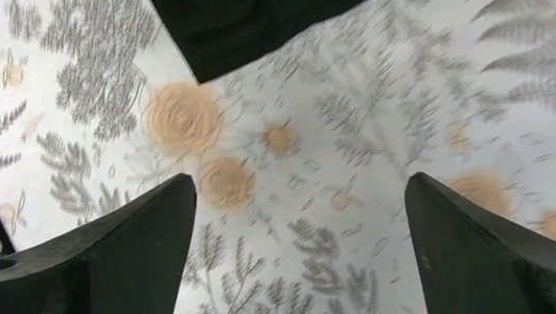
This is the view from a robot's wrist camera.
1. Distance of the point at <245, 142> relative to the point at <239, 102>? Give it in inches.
0.9 inches
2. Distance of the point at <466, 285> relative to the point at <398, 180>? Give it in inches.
6.5 inches
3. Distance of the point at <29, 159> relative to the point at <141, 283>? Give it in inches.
6.9 inches
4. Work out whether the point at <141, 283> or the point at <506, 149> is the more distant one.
the point at <506, 149>
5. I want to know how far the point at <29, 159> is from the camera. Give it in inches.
9.7 inches
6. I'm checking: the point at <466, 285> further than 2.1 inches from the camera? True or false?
true
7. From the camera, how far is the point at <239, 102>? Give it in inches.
9.9 inches
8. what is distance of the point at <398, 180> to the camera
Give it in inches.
10.1 inches
